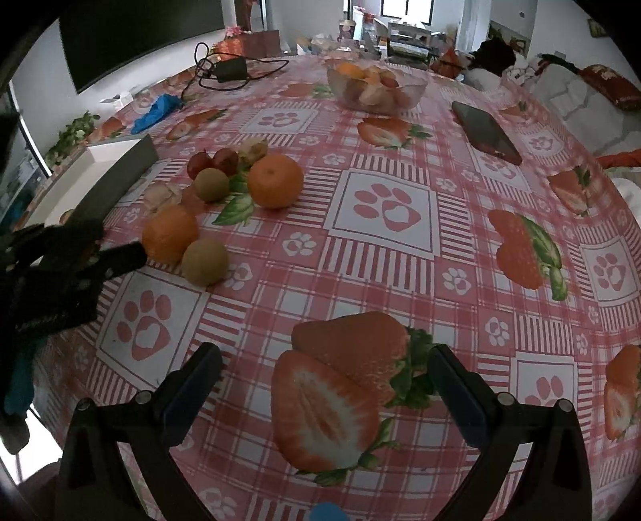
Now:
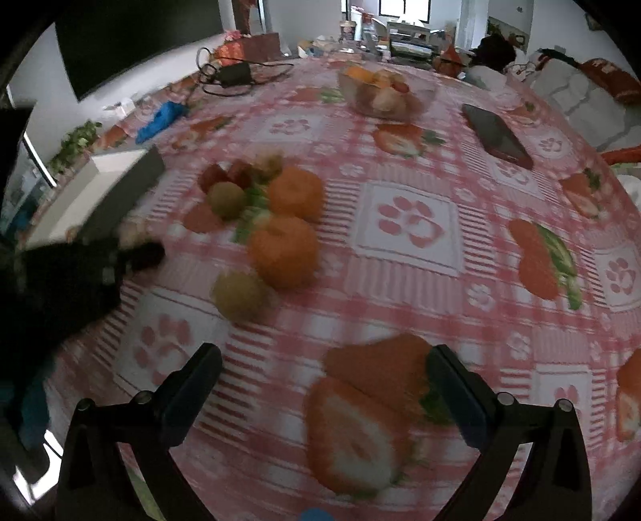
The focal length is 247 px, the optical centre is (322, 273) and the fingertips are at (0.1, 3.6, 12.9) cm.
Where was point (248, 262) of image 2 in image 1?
[226, 242]
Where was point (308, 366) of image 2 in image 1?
[277, 340]
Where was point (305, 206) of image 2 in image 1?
[282, 190]
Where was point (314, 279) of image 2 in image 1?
[288, 257]
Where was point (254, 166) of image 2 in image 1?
[239, 153]
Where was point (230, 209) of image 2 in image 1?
[212, 192]
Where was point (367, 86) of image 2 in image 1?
[356, 81]
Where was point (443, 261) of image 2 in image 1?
[419, 244]
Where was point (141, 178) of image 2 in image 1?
[134, 166]
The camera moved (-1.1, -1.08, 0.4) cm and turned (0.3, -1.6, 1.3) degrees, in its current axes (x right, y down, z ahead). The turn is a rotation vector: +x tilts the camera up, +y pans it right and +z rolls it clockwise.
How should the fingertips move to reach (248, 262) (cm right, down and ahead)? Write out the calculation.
In image 1: (226, 242)
Lens distortion: too large to triangulate
Depth ≈ 14.4 cm
Right of the camera ≈ -4.5 cm
Down from the camera ≈ -0.7 cm
From the fingertips = (right, down, depth) - fingertips = (-4.5, -0.7, 14.4) - (0.1, 3.6, 12.9) = (-4.6, -4.3, 1.5) cm
Would the fingertips close on that exact spot? no
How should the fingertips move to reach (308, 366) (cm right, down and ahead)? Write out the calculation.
In image 1: (277, 340)
Lens distortion: too large to triangulate
Depth ≈ 11.2 cm
Right of the camera ≈ -0.7 cm
Down from the camera ≈ 4.4 cm
From the fingertips = (right, down, depth) - fingertips = (-0.7, 4.4, 11.2) - (0.1, 3.6, 12.9) = (-0.8, 0.8, -1.7) cm
Would the fingertips close on that exact spot? yes
